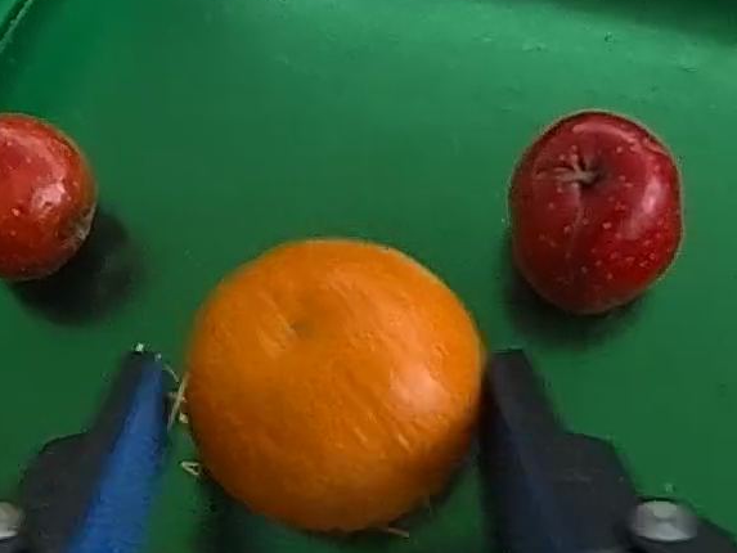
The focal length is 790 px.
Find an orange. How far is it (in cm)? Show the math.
Pixel: (336, 360)
Edges: (187, 367), (477, 403)
Apparent size = √((477 - 187)² + (403 - 367)²) = 292 px
Real size ≈ 4.1 cm
Depth = focal length × real size / apparent size = 790 × 4.1 / 292 = 11.1 cm
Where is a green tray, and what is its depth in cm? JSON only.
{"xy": [293, 7], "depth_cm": 18.9}
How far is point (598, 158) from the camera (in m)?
0.122
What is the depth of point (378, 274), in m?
0.110
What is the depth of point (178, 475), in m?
0.131
